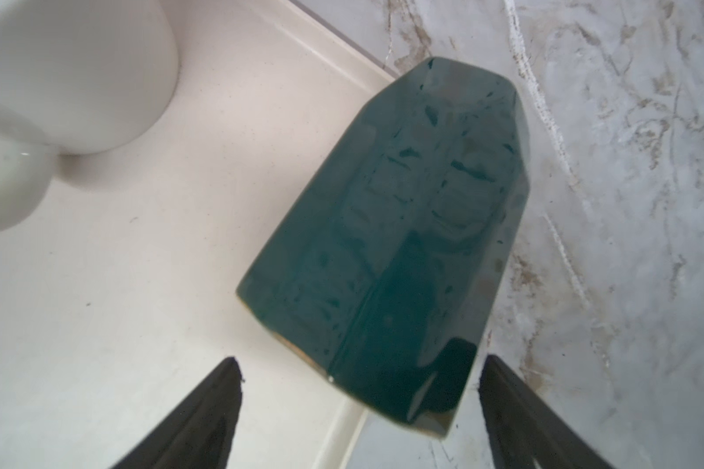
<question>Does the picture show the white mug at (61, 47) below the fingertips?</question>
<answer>No.</answer>
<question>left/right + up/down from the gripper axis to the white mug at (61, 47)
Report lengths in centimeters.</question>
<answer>7.9 to the left, 8.8 up</answer>
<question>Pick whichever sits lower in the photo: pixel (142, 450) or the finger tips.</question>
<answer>Pixel (142, 450).</answer>
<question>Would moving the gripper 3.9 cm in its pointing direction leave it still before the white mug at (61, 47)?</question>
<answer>No.</answer>
